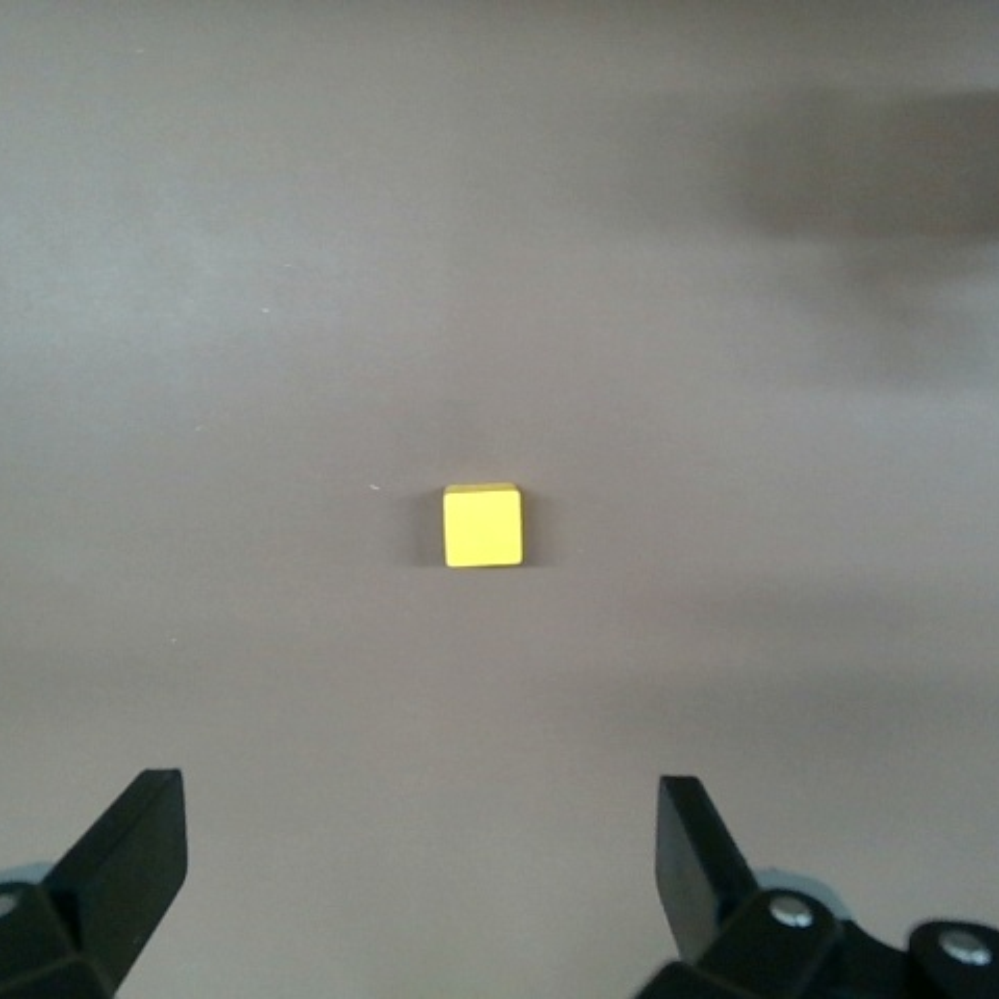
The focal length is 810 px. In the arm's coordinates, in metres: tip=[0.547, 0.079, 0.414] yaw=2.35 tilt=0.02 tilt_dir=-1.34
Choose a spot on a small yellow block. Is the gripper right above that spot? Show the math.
Small yellow block: pixel (483, 515)
Where the gripper would land: (471, 536)
Gap right in the picture ≈ 0.009 m
Gap up in the picture ≈ 0.013 m
Picture right, in the arm's axes = (cos(yaw), sin(yaw)) = (cos(2.35), sin(2.35)) = (-0.703, 0.711)
Picture up, in the arm's axes = (-sin(yaw), cos(yaw)) = (-0.711, -0.703)
Move = gap right · picture right + gap up · picture up = 0.009 · (-0.703, 0.711) + 0.013 · (-0.711, -0.703) = (-0.016, -0.003) m
Goal = tip + move = (0.547, 0.079) + (-0.016, -0.003) = (0.531, 0.076) m
Distance to move = √((-0.016)² + (-0.003)²) = 0.016 m
Lined up (within 0.02 m)? 0.016 < 0.02, so yes
